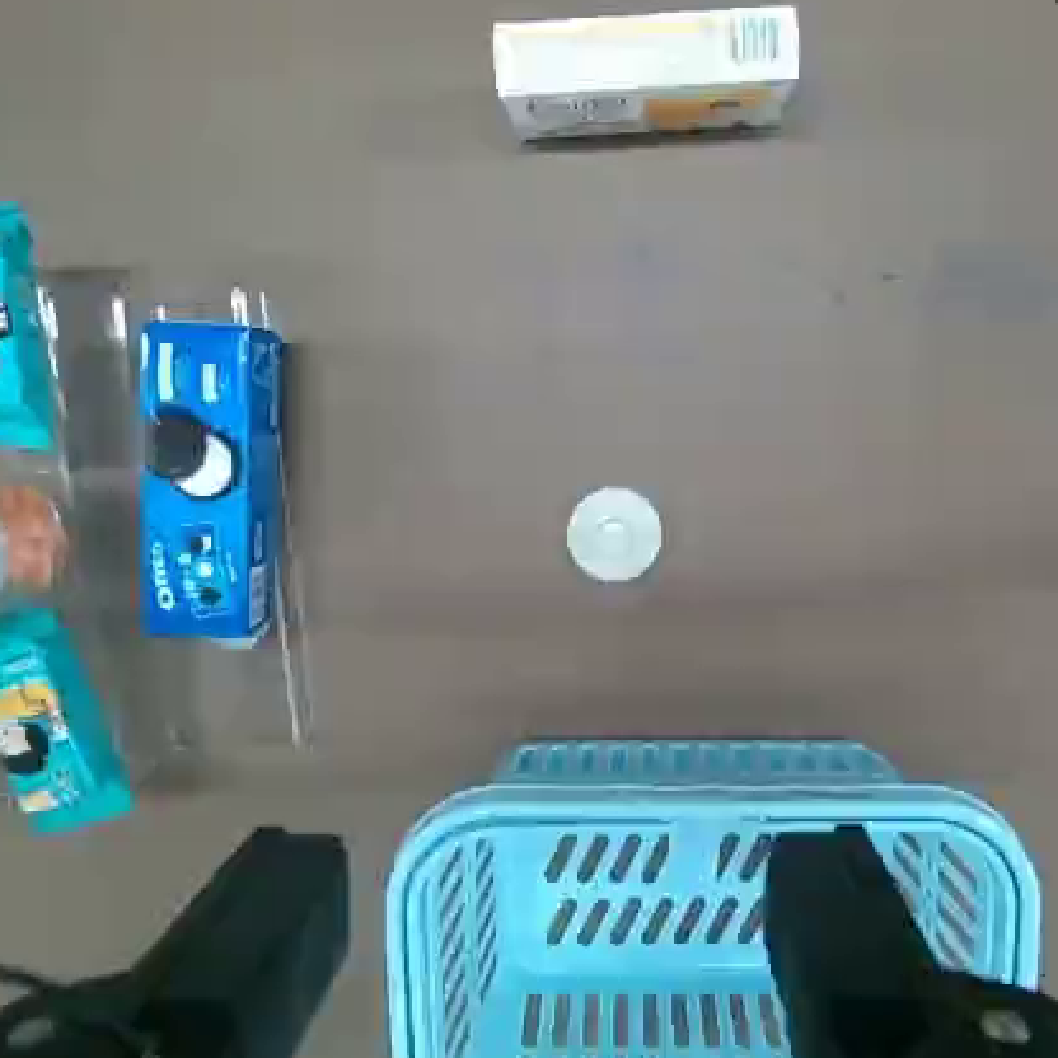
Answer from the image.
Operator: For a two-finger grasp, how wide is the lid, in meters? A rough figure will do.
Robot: 0.06
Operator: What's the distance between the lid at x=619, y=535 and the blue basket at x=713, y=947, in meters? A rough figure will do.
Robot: 0.29
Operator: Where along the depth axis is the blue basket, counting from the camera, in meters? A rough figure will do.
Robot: 0.67
